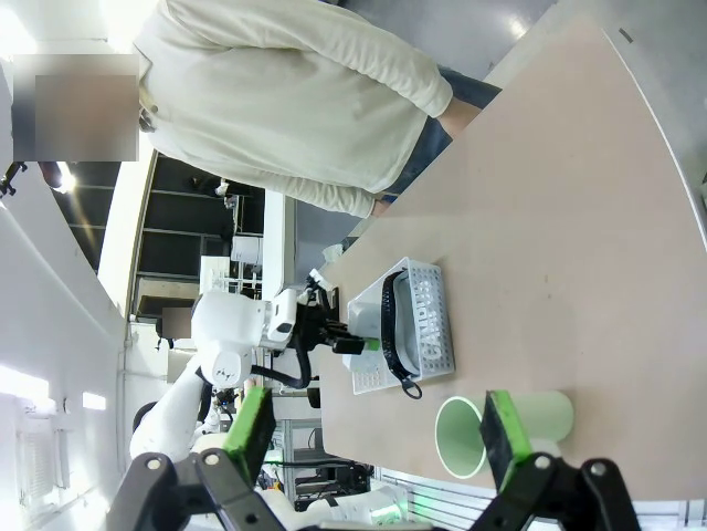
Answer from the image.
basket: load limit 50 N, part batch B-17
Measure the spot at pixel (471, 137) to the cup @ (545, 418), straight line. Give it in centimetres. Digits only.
47

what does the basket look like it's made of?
It looks like white plastic.

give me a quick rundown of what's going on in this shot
The view is rotated sideways and shows a tan table with a white perforated basket and a light green cylindrical container on it. A white robot arm with a black gripper is reaching to the basket, and a person in a cream top and jeans stands by the table. Another gripper's black fingers with green pads show at the bottom edge, and the background looks like a lab or workshop.

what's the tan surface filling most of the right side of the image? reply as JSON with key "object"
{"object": "table top"}

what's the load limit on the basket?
50 N

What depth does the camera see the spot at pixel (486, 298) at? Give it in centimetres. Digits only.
59

